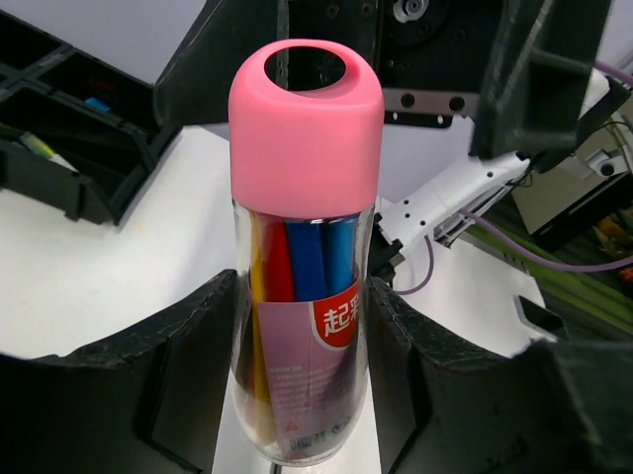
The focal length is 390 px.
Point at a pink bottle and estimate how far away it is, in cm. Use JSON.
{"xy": [304, 147], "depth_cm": 9.2}
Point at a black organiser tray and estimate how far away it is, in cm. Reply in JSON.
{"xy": [109, 135], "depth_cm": 51.7}
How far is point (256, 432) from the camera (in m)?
0.13
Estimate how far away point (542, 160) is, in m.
0.47
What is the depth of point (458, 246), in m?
0.90
